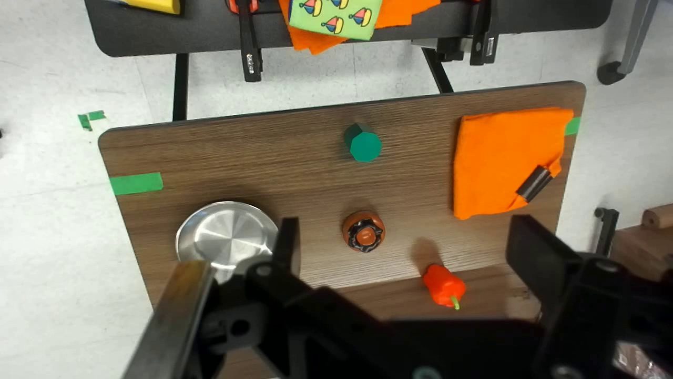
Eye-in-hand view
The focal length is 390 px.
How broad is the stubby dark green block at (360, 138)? Approximately 0.038 metres.
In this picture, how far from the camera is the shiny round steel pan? Looks like 0.524 metres.
